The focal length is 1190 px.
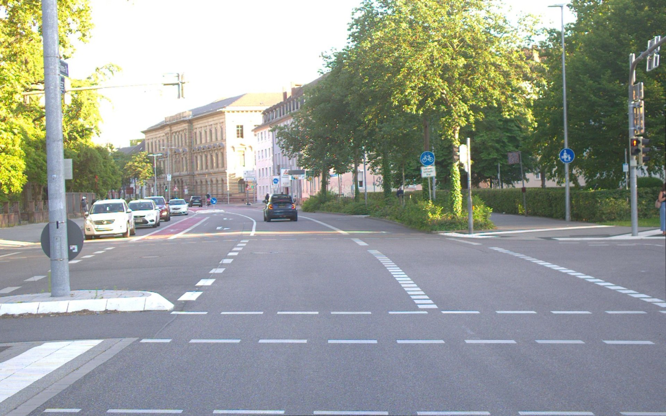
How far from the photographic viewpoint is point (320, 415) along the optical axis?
820cm

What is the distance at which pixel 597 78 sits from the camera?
151 ft

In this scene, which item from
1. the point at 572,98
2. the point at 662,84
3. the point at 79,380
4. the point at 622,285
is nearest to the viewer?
the point at 79,380

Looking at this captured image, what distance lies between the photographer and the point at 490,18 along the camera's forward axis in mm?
41745

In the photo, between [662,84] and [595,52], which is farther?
[595,52]

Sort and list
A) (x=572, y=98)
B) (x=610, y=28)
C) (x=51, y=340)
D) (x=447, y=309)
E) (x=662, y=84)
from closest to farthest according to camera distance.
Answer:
(x=51, y=340)
(x=447, y=309)
(x=662, y=84)
(x=610, y=28)
(x=572, y=98)

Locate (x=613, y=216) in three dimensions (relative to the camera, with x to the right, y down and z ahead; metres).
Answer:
(10.59, 0.45, 44.49)

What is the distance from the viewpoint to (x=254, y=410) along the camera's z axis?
831cm

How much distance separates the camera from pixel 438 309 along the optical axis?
15.7m

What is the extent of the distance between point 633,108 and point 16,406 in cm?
3933

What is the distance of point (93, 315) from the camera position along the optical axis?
15256 mm

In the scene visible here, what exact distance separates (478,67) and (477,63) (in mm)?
1542

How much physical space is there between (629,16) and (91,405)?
4095cm

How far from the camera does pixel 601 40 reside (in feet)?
155

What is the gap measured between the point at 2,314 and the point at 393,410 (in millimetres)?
8492

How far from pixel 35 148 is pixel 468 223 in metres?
34.5

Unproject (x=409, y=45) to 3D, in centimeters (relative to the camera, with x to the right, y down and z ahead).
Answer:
(280, -558, 4218)

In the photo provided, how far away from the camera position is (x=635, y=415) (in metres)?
8.21

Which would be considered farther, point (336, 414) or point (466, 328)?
point (466, 328)

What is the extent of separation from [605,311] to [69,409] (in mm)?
8825

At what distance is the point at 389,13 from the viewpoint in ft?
166

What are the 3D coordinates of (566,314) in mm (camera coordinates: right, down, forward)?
(2982, 1394, 15018)

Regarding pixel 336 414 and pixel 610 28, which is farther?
pixel 610 28
